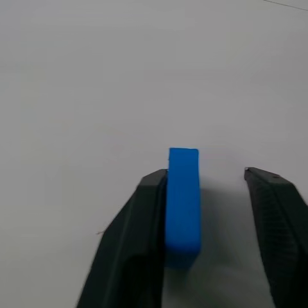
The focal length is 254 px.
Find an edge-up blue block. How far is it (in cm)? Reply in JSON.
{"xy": [183, 205], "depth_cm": 7.5}
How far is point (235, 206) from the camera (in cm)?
9.3
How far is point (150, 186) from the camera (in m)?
0.075
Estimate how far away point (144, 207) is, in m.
0.066
